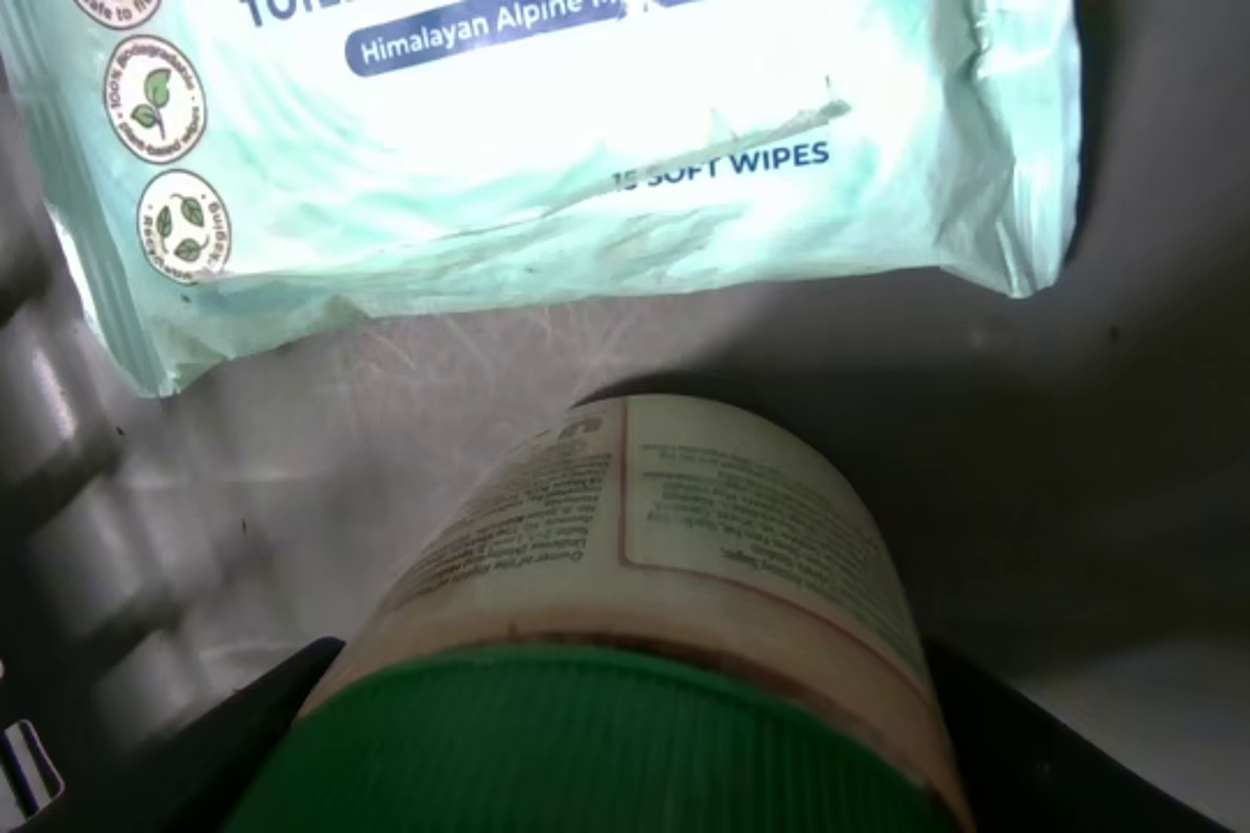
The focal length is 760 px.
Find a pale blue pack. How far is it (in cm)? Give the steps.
Pixel: (325, 163)
Edges: (47, 196), (1075, 196)
Apparent size = 1075 − 47 = 1028 px
Actual size ≈ 12.7 cm
Depth = focal length × actual size ÷ apparent size = 760 × 12.7 ÷ 1028 = 9.4 cm
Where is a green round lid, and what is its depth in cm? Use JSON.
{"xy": [501, 739], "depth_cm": 5.4}
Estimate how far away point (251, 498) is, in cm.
14.1
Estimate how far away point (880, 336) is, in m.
0.104
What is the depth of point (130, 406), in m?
0.139
